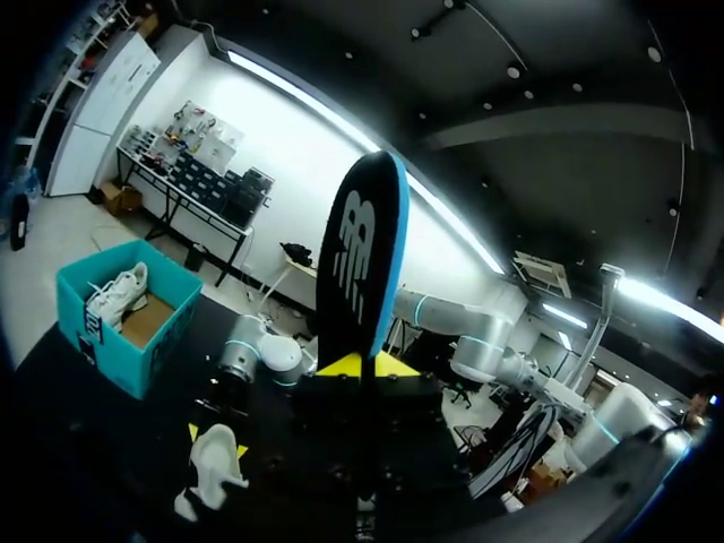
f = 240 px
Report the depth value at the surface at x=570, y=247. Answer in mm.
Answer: 3123 millimetres.
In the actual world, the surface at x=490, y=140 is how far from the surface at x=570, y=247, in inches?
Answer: 96.8 inches.
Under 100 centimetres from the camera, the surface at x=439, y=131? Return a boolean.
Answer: False
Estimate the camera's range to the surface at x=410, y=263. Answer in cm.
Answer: 391.5 centimetres.
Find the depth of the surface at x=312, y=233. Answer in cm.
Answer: 329.1 centimetres.
